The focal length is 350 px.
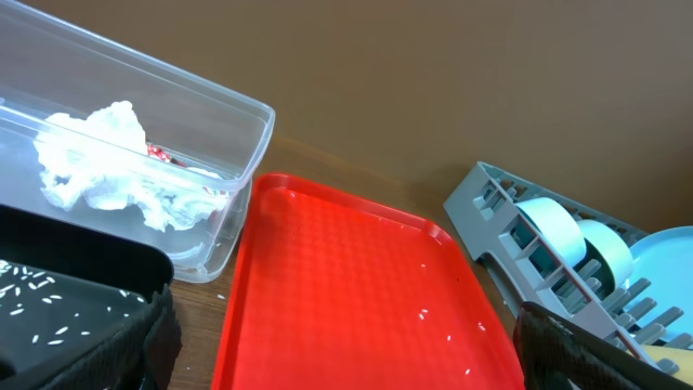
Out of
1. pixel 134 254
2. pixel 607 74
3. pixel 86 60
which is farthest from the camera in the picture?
pixel 607 74

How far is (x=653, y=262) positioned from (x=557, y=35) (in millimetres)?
392

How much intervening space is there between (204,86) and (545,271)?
450mm

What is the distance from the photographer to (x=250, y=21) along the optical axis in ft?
1.662

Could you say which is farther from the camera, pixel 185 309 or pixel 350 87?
pixel 350 87

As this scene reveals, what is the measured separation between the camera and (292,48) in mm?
529

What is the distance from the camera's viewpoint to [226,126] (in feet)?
1.300

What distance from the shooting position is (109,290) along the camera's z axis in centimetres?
25.2

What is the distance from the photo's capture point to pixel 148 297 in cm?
25.9

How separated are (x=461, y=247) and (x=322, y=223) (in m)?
0.245

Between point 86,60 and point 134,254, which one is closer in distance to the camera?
point 134,254

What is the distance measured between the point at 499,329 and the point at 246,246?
0.293m

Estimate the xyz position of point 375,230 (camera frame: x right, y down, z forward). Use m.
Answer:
(0.038, 0.046, 0.478)

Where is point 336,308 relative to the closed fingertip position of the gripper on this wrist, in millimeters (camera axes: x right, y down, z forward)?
(-10, 72, 238)

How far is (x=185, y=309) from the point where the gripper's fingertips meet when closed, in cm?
22.1

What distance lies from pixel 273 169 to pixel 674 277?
623 mm

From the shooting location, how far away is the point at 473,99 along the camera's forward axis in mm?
587

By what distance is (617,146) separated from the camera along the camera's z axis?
25.65 inches

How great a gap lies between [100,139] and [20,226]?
0.082 meters

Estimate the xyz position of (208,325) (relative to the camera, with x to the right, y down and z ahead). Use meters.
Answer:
(-0.106, 0.099, 0.267)

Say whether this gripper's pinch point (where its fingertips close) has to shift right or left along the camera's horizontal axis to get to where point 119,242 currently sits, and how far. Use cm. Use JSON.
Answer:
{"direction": "left", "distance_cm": 15.7}

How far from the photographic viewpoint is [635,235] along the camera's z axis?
74.7 cm

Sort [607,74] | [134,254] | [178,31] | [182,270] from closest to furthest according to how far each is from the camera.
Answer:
[134,254], [182,270], [178,31], [607,74]

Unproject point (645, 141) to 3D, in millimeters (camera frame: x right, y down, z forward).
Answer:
(556, -102, 648)

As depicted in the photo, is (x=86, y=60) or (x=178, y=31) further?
(x=178, y=31)

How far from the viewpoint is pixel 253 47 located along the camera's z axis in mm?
526

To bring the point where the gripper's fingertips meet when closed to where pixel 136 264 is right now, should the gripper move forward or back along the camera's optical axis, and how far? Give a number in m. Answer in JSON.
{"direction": "forward", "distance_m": 0.154}
